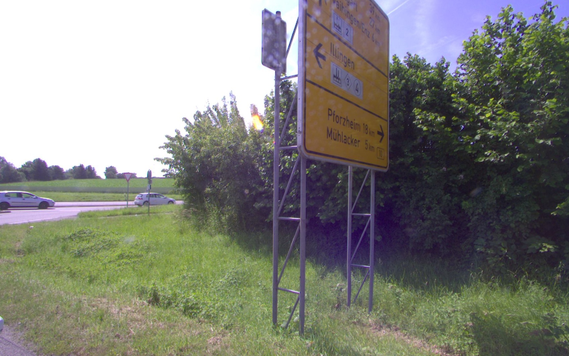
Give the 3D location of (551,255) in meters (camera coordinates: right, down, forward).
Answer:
(4.66, 1.31, 5.56)

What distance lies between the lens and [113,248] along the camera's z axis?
9.51m

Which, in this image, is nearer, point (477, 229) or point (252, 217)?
point (477, 229)

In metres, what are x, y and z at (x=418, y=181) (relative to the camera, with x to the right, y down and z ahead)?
(3.19, 0.08, 7.74)

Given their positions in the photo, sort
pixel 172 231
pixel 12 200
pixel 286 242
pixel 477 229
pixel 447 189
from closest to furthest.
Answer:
pixel 477 229, pixel 447 189, pixel 286 242, pixel 172 231, pixel 12 200

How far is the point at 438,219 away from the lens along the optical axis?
21.7 ft

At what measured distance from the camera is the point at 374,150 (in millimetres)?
5231

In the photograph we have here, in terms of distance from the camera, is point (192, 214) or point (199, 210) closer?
point (192, 214)

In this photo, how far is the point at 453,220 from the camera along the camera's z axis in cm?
767

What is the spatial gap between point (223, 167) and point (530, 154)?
8.78m

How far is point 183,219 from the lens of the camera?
41.4ft

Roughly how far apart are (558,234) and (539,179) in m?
1.37

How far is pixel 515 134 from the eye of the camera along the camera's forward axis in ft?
18.6

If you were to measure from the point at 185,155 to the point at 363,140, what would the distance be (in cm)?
1025

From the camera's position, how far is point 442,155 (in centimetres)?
728

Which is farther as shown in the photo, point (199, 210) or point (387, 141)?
point (199, 210)

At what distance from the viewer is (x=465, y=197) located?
703 centimetres

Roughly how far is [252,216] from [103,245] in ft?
15.4

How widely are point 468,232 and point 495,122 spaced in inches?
93.4

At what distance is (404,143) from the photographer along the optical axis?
789cm

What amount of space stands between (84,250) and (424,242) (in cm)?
925

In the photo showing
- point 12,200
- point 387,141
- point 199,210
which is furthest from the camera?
point 12,200

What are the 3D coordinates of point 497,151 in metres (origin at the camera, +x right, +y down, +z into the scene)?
(4.50, -0.53, 6.84)
